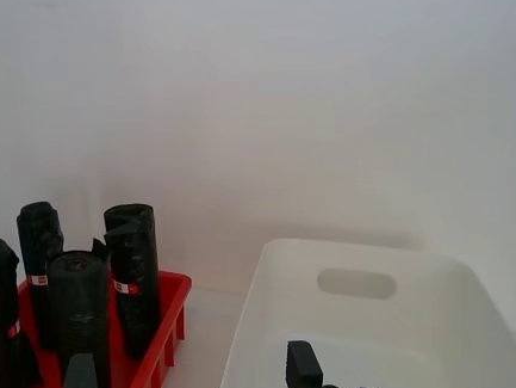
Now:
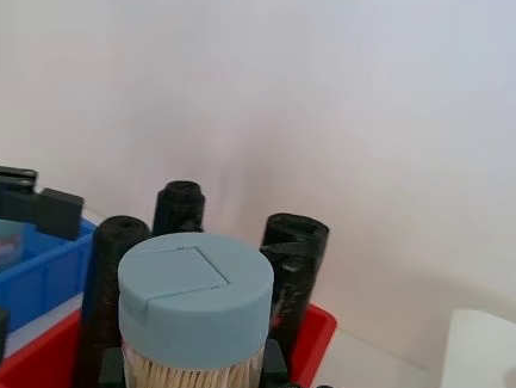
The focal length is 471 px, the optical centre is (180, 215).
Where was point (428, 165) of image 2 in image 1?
[227, 141]
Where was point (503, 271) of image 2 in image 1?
[303, 206]
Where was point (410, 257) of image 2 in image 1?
[240, 215]
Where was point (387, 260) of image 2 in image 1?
[225, 223]
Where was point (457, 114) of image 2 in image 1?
[233, 99]
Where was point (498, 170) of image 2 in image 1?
[274, 132]
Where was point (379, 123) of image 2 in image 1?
[184, 119]
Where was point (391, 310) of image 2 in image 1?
[241, 261]
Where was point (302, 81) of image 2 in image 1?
[119, 101]
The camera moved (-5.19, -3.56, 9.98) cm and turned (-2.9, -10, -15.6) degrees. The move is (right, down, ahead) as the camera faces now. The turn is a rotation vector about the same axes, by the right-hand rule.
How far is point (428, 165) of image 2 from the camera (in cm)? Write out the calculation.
In image 1: (227, 141)
Lens distortion: small
Without the rotation = (227, 141) rotated by (2.9, 10, 15.6) degrees = (335, 141)
Parallax in x = 335 - 428 = -93 px
Pixels from centre = 335 - 180 = 155 px
Depth = (focal length · move right - pixels from centre · move ahead) / parallax = (471 · (-5.19) - 155 · 9.98) / (-93) = (-2444.49 - 1546.9) / (-93) = -3991.39 / (-93) = 42.9 cm
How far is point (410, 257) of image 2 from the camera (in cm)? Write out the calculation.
In image 1: (240, 215)
Lens distortion: small
Without the rotation = (240, 215) rotated by (2.9, 10, 15.6) degrees = (326, 219)
Parallax in x = 326 - 410 = -84 px
Pixels from centre = 326 - 180 = 146 px
Depth = (focal length · move right - pixels from centre · move ahead) / parallax = (471 · (-5.19) - 146 · 9.98) / (-84) = (-2444.49 - 1457.08) / (-84) = -3901.57 / (-84) = 46.4 cm
